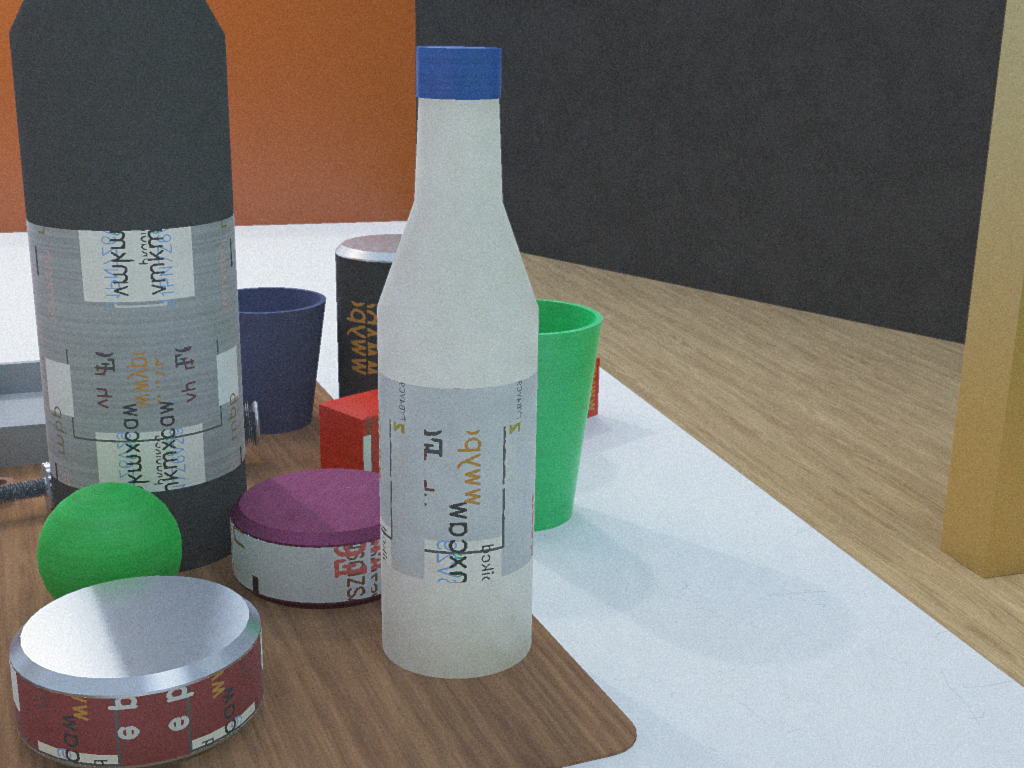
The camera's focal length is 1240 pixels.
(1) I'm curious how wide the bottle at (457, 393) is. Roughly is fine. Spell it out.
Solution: six centimetres
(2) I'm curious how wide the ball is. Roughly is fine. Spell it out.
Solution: five centimetres
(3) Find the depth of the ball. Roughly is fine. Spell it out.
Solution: forty-eight centimetres
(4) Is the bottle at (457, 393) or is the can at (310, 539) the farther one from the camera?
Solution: the can
